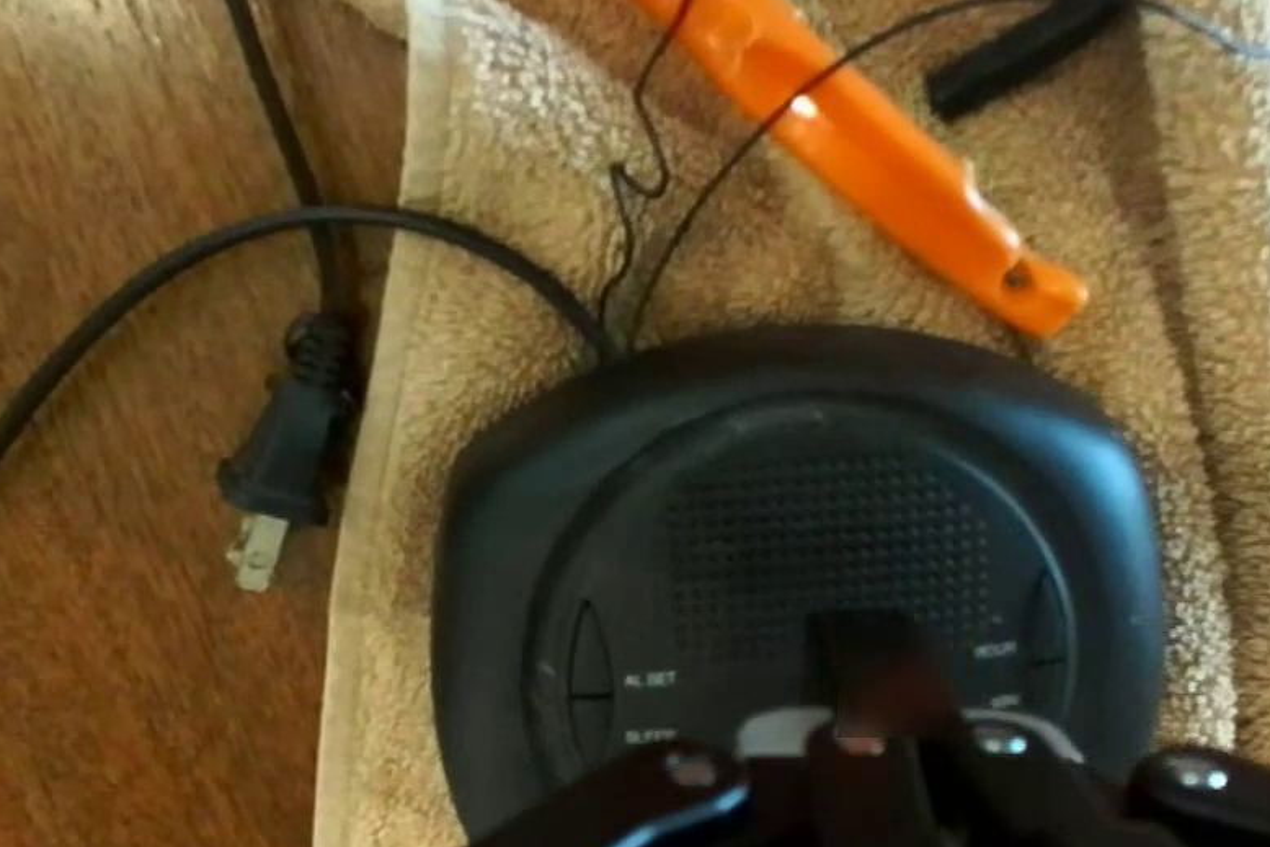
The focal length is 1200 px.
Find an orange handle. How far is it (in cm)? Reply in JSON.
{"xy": [848, 134], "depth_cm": 20.7}
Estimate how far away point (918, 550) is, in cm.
20.9
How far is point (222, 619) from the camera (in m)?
0.246
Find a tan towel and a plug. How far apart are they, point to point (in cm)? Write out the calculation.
Tan towel: at (1269, 199), depth ≈ 21.5 cm
Plug: at (275, 474), depth ≈ 22.2 cm
Gap in the image plane ≈ 18.7 cm
Depth gap = 22.2 − 21.5 = 0.7 cm
Straight-line distance = √(gap in the image plane² + depth gap²) = √(18.7² + 0.7²) = 18.7 cm
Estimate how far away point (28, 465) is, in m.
0.236
